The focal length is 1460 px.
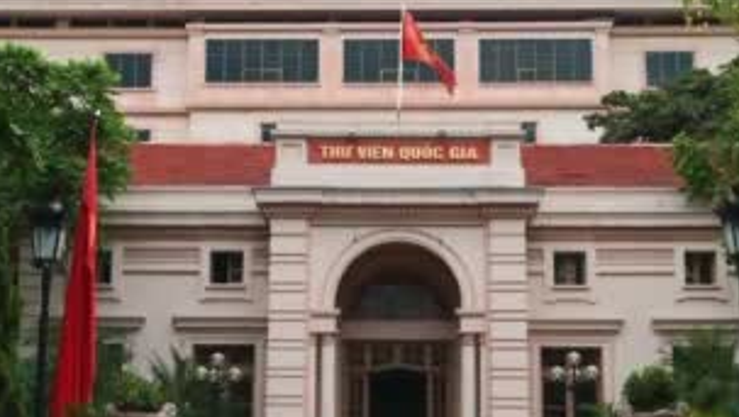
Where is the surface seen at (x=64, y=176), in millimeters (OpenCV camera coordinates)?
(-7564, -779, 36362)

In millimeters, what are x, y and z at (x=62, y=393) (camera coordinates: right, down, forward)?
(-4381, 2644, 20749)

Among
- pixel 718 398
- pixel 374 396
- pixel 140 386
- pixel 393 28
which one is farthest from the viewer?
pixel 393 28

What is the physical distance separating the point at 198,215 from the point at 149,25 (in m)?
21.9

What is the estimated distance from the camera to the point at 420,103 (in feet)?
175

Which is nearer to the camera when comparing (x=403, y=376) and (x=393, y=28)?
(x=403, y=376)

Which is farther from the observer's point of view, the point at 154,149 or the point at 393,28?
the point at 393,28

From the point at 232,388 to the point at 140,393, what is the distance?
1703 cm

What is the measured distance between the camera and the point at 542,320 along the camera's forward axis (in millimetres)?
36359

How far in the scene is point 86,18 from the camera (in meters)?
58.1

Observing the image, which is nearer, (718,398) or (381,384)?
(718,398)

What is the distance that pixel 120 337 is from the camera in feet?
120

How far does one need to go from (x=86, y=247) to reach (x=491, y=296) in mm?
14832

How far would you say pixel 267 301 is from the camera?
36.4 metres

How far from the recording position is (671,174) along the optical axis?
38.6 meters

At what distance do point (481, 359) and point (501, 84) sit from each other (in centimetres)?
2099

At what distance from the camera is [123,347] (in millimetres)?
35768

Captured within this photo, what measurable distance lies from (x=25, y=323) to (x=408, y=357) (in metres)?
9.71

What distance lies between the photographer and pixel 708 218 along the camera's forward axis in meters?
37.0

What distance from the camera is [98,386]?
32146mm

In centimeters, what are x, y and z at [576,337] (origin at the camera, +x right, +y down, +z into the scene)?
(523, 326, 3651)

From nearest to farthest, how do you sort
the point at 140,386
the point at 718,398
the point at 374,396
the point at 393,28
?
the point at 140,386 → the point at 718,398 → the point at 374,396 → the point at 393,28

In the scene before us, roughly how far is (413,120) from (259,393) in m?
19.1
